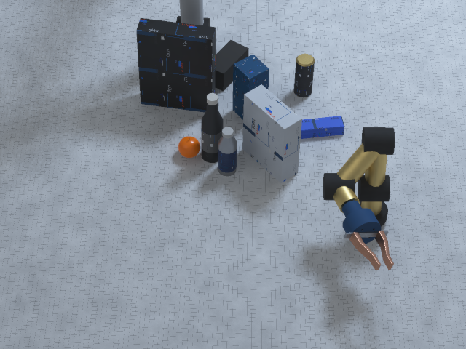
Prompt: How far does the camera sit from point (429, 51)?
Options: 8.0 feet | 5.2 feet | 12.4 feet
Response: 12.4 feet

Prompt: If I'm looking through this camera, how far away is the box at (227, 62)?
Options: 6.9 feet | 4.0 feet | 2.3 feet | 11.9 feet
Response: 11.9 feet

Prompt: From the camera, how far is the bottle at (211, 129)?
Options: 11.1 feet | 6.2 feet
Response: 11.1 feet

